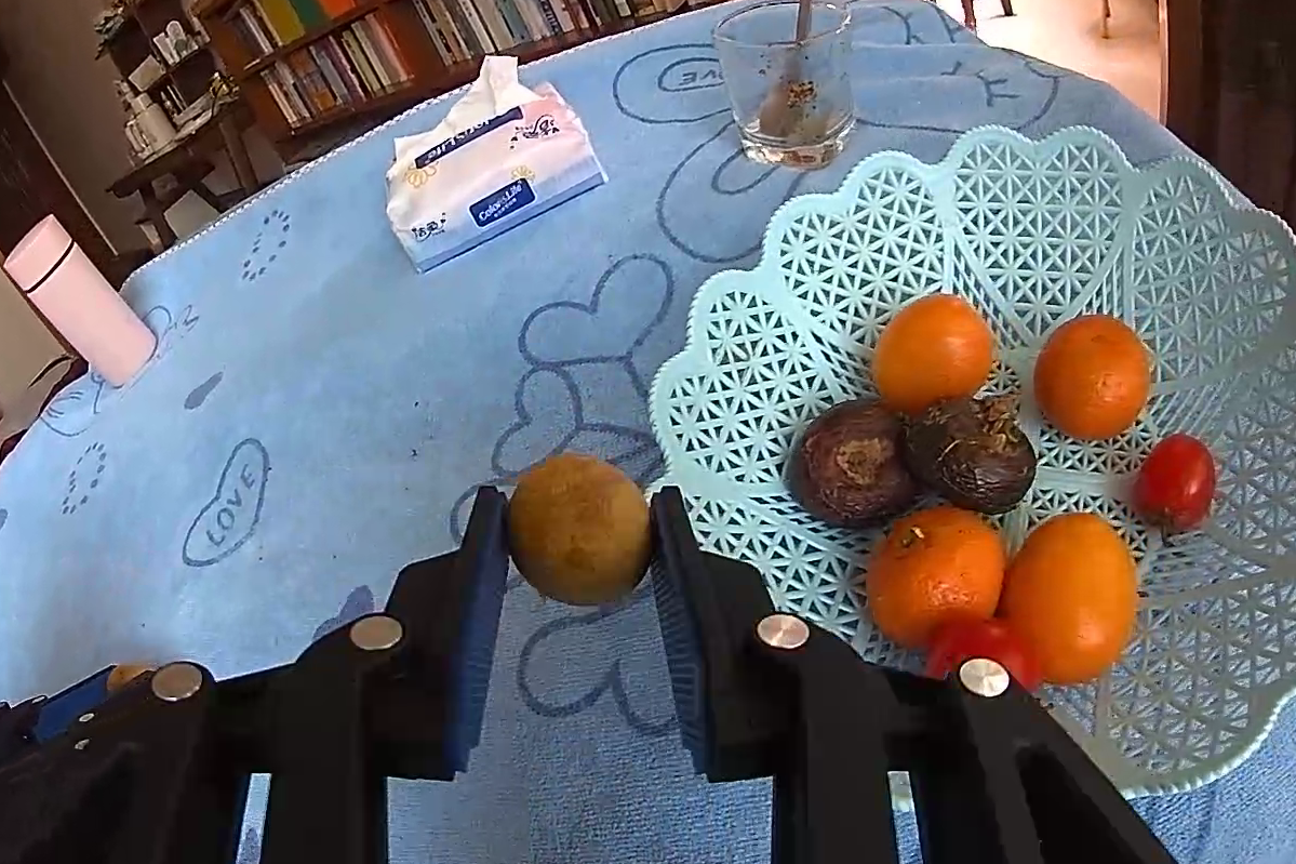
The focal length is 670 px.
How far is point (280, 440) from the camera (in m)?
0.336
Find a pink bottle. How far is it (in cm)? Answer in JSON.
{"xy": [78, 305], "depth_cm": 44.9}
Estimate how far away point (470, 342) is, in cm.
32.6
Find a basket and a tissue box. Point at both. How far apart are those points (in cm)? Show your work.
Basket: pixel (1067, 218), depth ≈ 18.4 cm
Tissue box: pixel (488, 180), depth ≈ 37.3 cm
Difference across the image ≈ 22.8 cm
Depth difference = 37.3 - 18.4 = 18.9 cm
Total distance = √(difference across the image² + depth difference²) = √(22.8² + 18.9²) = 29.6 cm
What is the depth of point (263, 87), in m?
1.932
